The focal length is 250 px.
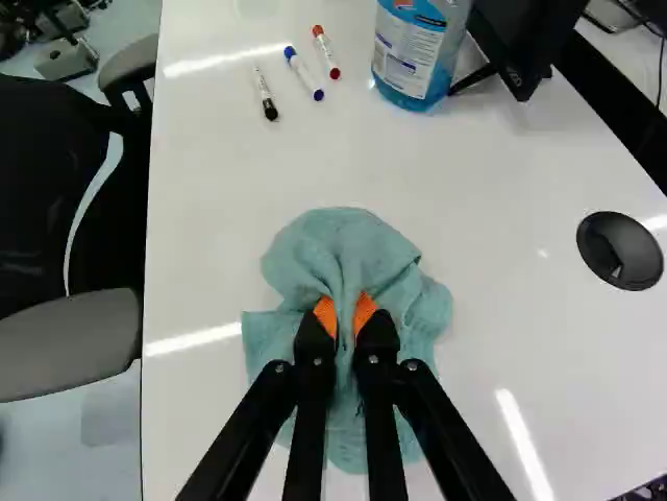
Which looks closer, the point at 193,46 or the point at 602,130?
the point at 602,130

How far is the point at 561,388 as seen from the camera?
0.213 meters

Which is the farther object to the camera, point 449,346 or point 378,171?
point 378,171

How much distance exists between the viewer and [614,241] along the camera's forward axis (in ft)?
0.838

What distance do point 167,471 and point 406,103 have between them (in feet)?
1.550

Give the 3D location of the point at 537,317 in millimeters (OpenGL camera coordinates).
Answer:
(186, -54, -236)

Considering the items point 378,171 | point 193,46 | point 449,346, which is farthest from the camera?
point 193,46

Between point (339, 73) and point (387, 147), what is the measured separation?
5.99 inches

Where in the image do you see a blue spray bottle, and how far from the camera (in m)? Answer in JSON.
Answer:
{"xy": [415, 52], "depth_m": 0.276}

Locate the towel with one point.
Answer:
(344, 251)

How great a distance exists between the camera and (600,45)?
36.2 centimetres

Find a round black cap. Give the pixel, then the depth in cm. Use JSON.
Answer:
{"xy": [619, 251], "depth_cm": 25.2}

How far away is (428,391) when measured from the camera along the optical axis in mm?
110

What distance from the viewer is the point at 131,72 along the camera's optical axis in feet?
1.639

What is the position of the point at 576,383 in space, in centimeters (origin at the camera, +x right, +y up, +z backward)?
(20.6, -10.7, -21.4)

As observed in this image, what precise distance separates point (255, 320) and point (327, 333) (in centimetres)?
6.4

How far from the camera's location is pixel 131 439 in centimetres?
87.6

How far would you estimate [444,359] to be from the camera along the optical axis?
0.227m

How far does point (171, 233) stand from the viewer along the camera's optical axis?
293mm

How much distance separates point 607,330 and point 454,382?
155 millimetres
